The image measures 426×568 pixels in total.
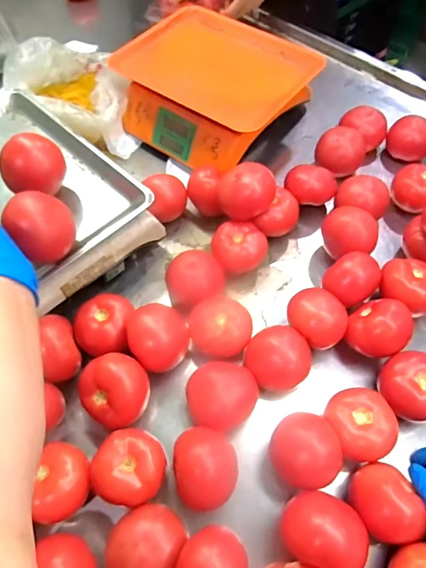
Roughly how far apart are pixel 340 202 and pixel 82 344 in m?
0.42

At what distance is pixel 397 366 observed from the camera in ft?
1.62

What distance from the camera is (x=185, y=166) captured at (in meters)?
0.71

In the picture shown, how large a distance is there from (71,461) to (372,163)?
25.87 inches

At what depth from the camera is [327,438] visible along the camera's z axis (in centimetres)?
43.4

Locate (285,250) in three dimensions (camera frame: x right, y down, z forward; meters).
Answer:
(0.108, -0.051, 0.627)

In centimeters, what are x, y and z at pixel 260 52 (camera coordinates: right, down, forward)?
(8.0, -38.6, 69.8)

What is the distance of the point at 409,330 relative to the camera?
500 mm

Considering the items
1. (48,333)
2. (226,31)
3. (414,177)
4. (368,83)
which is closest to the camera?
(48,333)

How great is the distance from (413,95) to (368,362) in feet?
1.75

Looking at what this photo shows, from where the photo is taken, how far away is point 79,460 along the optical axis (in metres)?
0.43

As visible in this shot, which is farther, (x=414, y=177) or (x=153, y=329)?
(x=414, y=177)

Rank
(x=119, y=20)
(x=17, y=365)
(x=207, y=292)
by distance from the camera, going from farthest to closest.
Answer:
(x=119, y=20), (x=207, y=292), (x=17, y=365)

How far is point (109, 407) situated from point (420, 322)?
44.7 cm

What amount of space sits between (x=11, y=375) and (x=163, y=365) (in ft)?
0.72

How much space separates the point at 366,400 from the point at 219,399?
163 millimetres

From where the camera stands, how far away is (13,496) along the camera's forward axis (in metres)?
0.24

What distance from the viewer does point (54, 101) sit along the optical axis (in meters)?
0.69

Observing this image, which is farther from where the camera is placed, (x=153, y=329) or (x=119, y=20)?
(x=119, y=20)

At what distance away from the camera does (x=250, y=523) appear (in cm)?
44.6

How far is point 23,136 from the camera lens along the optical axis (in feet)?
1.69

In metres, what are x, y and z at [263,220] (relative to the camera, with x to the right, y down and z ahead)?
(0.072, -0.091, 0.597)

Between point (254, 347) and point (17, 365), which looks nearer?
point (17, 365)
